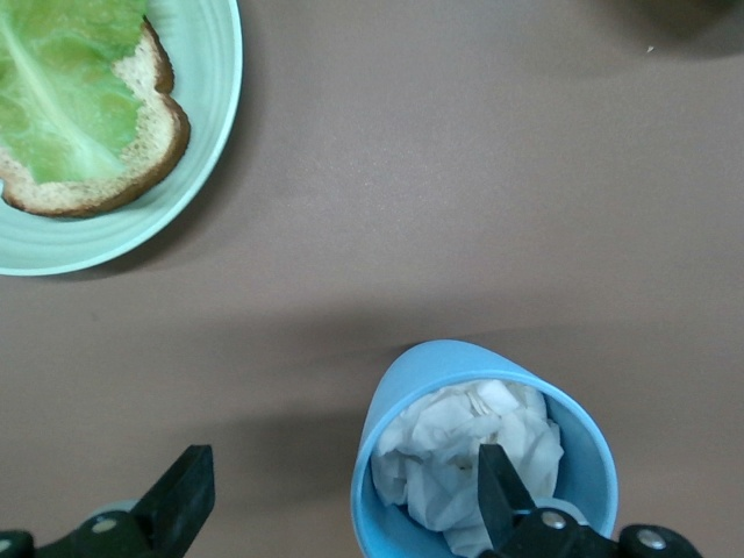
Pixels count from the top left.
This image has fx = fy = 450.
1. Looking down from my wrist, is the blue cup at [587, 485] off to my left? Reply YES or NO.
NO
